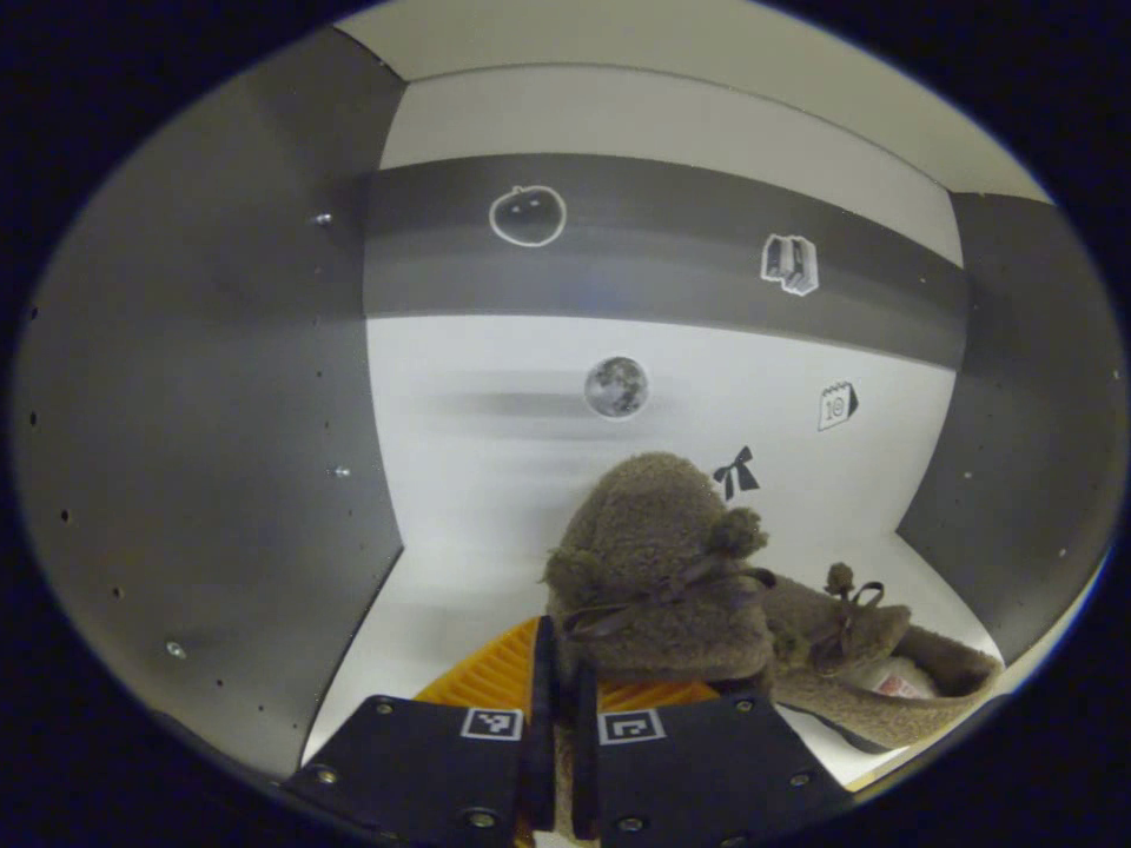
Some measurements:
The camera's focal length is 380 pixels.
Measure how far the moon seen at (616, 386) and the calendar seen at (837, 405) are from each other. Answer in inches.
Looks like 6.8 in.
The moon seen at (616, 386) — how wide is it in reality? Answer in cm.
Around 4.1 cm, I'd say.
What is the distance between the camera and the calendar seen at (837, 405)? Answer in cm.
Looks like 22.6 cm.
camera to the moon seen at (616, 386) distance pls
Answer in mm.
The camera is 229 mm from the moon seen at (616, 386).
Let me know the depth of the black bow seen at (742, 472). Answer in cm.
About 25.2 cm from the camera.
